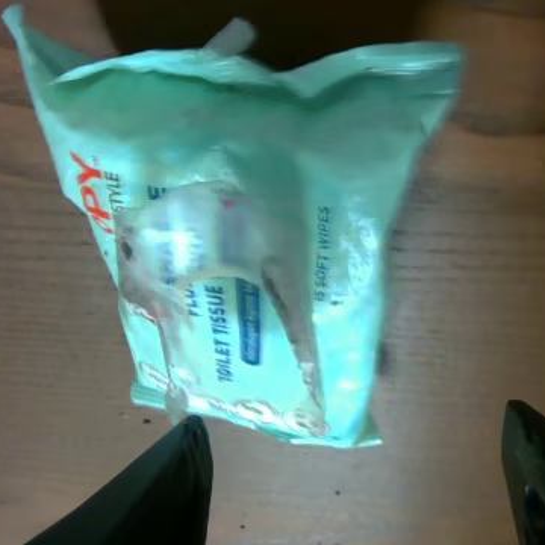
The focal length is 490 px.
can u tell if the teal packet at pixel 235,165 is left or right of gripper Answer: Hmm, left.
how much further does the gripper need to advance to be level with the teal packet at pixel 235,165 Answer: 0.6 inches.
